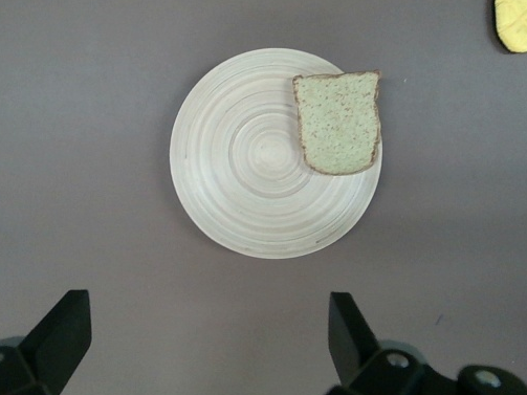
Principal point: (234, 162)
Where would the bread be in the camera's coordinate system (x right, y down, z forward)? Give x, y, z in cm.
(14.6, -5.7, 56.5)
